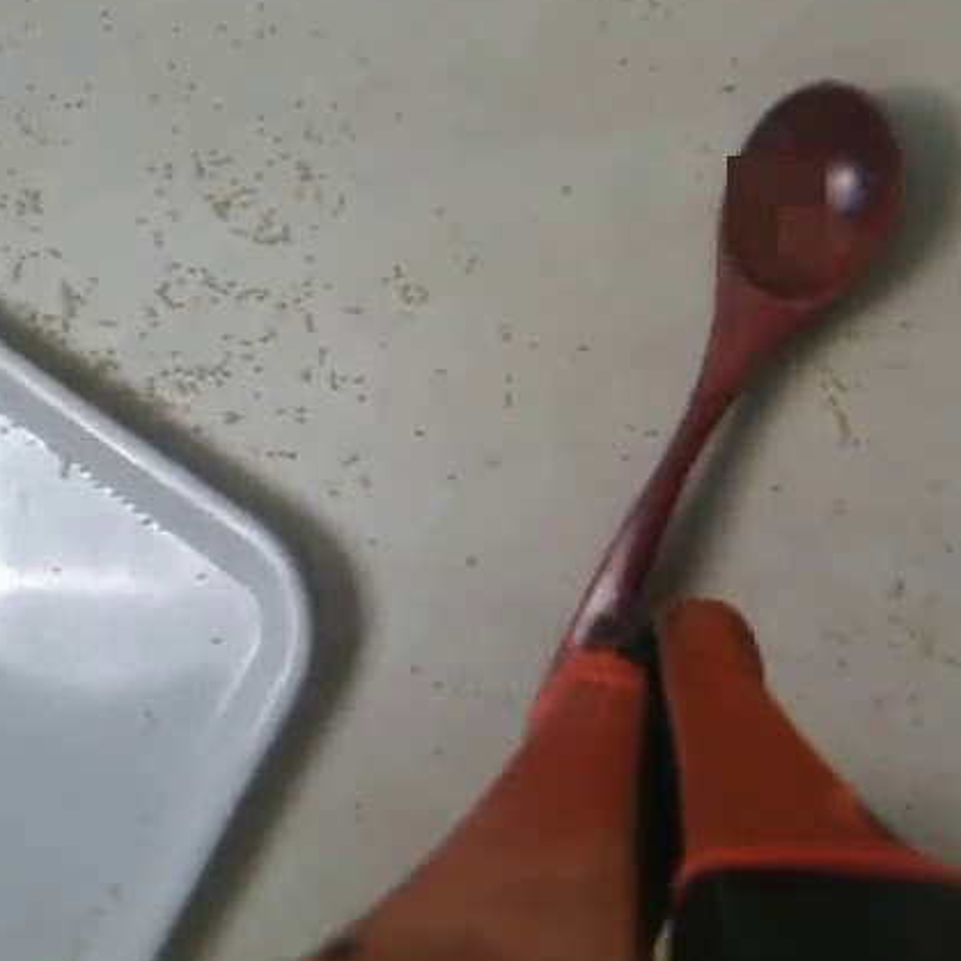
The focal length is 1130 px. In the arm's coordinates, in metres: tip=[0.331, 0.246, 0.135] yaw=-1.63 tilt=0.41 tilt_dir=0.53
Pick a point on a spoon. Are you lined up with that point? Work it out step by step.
Spoon: at (815, 184)
Spot straight below the gripper: (788, 532)
Gap right in the image ≈ 0.005 m
Gap up in the image ≈ 0.079 m
Image right, in the arm's axes = (cos(yaw), sin(yaw)) = (cos(-1.63), sin(-1.63)) = (-0.059, -0.998)
Image up, in the arm's axes = (-sin(yaw), cos(yaw)) = (0.998, -0.059)
Move = gap right * image right + gap up * image up = 0.005 * (-0.059, -0.998) + 0.079 * (0.998, -0.059) = (0.079, -0.010) m
New position = tip + move = (0.331, 0.246) + (0.079, -0.010) = (0.410, 0.236) m
Distance to move = sqrt(0.079^2 + (-0.010)^2) = 0.080 m
Lined up (within 0.02 m)? 0.080 >= 0.02, so no
